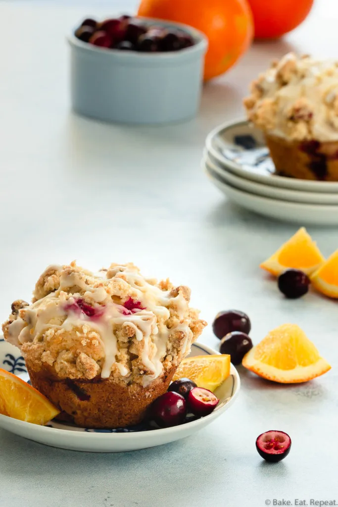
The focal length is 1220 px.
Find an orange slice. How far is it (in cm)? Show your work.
Position in the image: (286, 356)
Edge pixels: (246, 354), (329, 364)
Span in pixels = sqrt((329 - 246)^2 + (364 - 354)^2) = 84 px
Actual span ≈ 4.0 cm
Depth = focal length * actual span / span in pixels = 1220 * 4.0 / 84 = 58.1 cm
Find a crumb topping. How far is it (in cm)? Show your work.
Position in the image: (104, 324)
Edge pixels: (4, 323), (203, 328)
Span in pixels = sqrt((203 - 4)^2 + (328 - 323)^2) = 199 px
Actual span ≈ 8.3 cm
Depth = focal length * actual span / span in pixels = 1220 * 8.3 / 199 = 50.9 cm
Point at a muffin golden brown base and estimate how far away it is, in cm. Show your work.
Position in the image: (98, 398)
Edge pixels: (32, 385), (165, 391)
Span in pixels = sqrt((165 - 32)^2 + (391 - 385)^2) = 133 px
Actual span ≈ 5.6 cm
Depth = focal length * actual span / span in pixels = 1220 * 5.6 / 133 = 51.4 cm
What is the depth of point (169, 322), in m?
0.520
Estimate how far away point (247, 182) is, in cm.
77.3
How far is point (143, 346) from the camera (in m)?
0.502
